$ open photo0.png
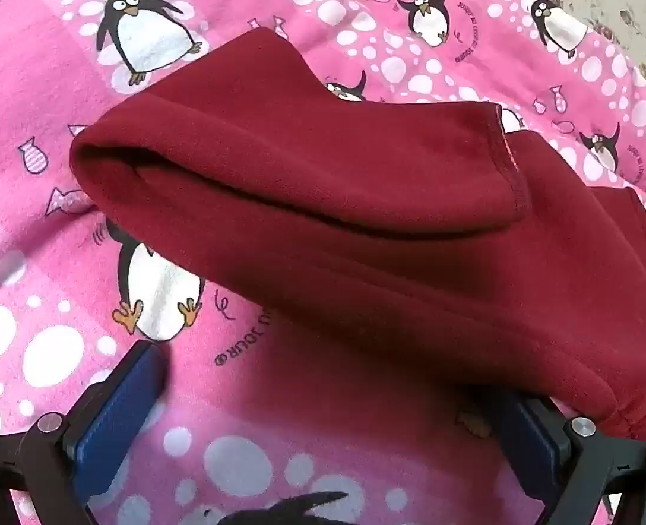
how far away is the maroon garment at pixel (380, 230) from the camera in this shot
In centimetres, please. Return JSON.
{"value_cm": 11.2}
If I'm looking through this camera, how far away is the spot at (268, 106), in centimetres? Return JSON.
{"value_cm": 13.8}
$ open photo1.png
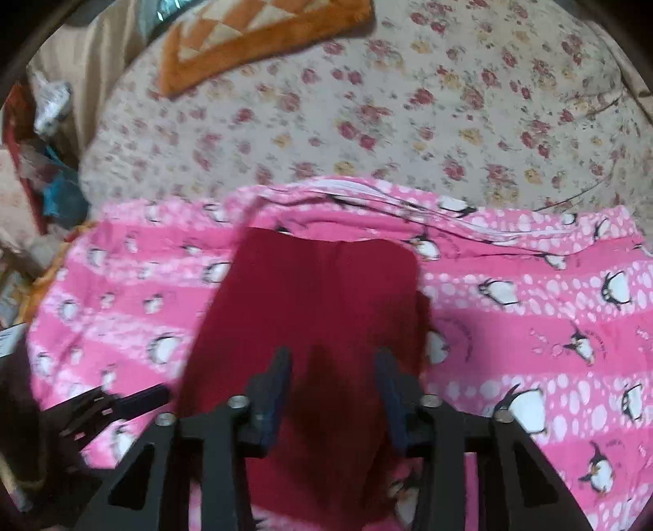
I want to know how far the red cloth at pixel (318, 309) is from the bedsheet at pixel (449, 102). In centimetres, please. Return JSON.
{"value_cm": 30.5}
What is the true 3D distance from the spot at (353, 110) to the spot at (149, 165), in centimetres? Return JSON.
{"value_cm": 43.8}
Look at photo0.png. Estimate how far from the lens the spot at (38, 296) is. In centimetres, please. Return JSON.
{"value_cm": 9.4}
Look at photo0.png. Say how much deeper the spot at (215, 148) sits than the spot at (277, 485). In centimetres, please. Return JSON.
{"value_cm": 2.7}
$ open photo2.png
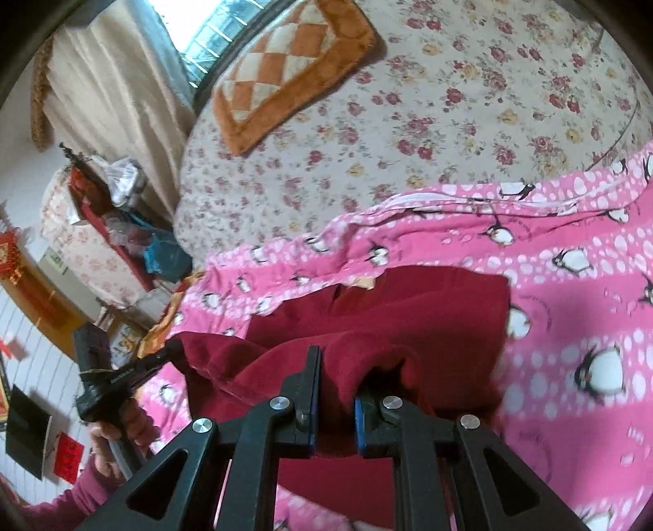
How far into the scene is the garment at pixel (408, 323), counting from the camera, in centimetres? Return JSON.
{"value_cm": 23.9}
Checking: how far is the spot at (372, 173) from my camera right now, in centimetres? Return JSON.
{"value_cm": 35.5}
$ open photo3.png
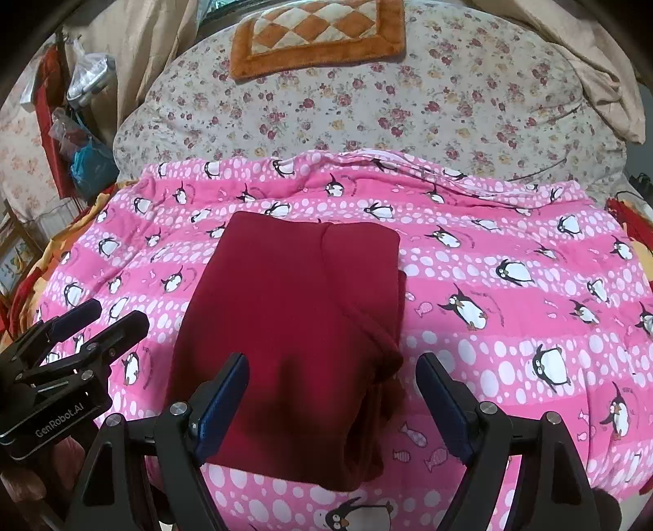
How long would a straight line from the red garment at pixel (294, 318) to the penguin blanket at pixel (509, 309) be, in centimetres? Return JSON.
{"value_cm": 22.3}
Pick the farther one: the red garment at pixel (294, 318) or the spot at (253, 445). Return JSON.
{"value": "red garment at pixel (294, 318)"}
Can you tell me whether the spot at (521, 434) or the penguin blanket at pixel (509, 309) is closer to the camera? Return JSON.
{"value": "spot at (521, 434)"}
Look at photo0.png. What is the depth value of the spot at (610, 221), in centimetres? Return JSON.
{"value_cm": 12.3}
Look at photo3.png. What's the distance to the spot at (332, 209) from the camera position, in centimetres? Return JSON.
{"value_cm": 42.6}
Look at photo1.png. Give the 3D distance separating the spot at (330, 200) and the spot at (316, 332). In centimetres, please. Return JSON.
{"value_cm": 17.3}
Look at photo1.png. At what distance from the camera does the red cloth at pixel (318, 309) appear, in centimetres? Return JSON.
{"value_cm": 20.0}
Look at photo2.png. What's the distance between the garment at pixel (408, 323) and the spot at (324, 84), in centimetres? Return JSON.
{"value_cm": 37.7}
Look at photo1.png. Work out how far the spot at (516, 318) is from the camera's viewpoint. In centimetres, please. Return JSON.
{"value_cm": 20.3}
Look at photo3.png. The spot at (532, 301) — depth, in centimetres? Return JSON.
{"value_cm": 21.8}
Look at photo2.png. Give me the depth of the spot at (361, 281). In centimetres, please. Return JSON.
{"value_cm": 38.1}
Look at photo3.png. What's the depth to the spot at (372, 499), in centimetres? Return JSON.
{"value_cm": 13.6}
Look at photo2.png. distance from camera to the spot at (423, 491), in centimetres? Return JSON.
{"value_cm": 4.2}
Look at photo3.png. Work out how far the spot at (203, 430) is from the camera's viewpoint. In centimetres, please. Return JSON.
{"value_cm": 6.3}
